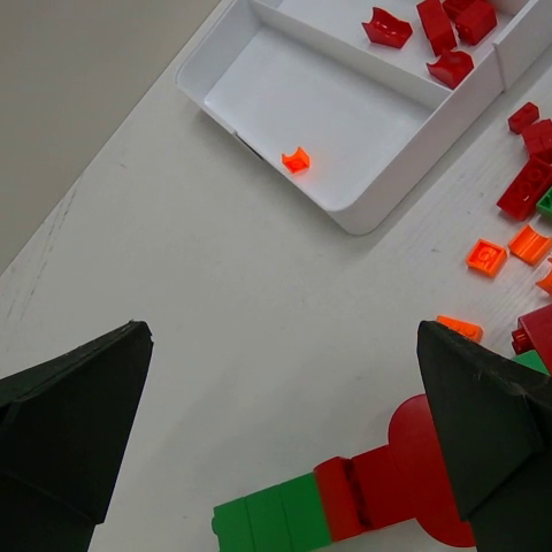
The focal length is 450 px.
Query: Which way should the camera pan to push the red lego at 538,175 further from the centre of the view, left or right?
Result: left
Query: If the image were spun a whole turn in its own plane, would the green brick at 308,529 lie to the left or right of the red lego at 538,175?
Result: left
Query: To push the small orange lego at 487,258 away from the green brick at 308,529, which side of the small orange lego at 487,258 does my hand go on, left or right, from the camera's view?
Result: left
